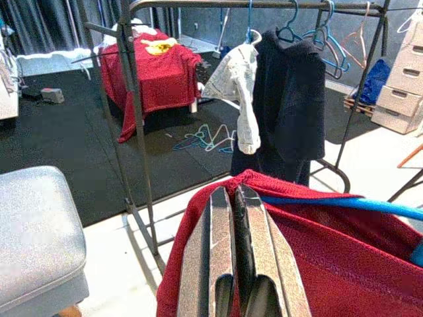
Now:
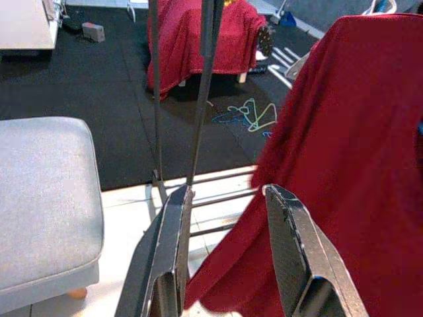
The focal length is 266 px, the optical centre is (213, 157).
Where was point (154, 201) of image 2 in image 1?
[131, 226]
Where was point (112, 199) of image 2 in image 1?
[92, 231]
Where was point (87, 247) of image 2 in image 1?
[73, 257]
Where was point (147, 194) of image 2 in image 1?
[124, 221]
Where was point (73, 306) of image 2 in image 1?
out of view
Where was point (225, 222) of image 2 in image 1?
hidden
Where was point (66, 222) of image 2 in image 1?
[52, 241]
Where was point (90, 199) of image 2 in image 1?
[71, 222]
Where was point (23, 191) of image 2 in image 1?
[12, 227]
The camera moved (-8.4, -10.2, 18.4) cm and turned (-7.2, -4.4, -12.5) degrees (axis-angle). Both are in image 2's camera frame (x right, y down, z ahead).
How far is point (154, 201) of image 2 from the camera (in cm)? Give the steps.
Same point in image 1: (131, 226)
Lens distortion: small
Without the rotation = (131, 226) rotated by (7.2, 4.4, 12.5) degrees = (145, 174)
Disparity in y = 174 - 201 = -27 px
Pixels from centre = 174 - 157 = 17 px
Depth = (focal length · move down - pixels from centre · move ahead) / disparity = (266 · (-10.2) - 17 · 18.4) / (-27) = (-2713.2 - 312.8) / (-27) = -3026 / (-27) = 112.1 cm
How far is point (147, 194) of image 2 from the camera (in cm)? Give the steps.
Same point in image 1: (124, 221)
Lens distortion: small
Without the rotation = (124, 221) rotated by (7.2, 4.4, 12.5) degrees = (140, 168)
Disparity in y = 168 - 194 = -26 px
Pixels from centre = 168 - 157 = 11 px
Depth = (focal length · move down - pixels from centre · move ahead) / disparity = (266 · (-10.2) - 11 · 18.4) / (-26) = (-2713.2 - 202.4) / (-26) = -2915.6 / (-26) = 112.1 cm
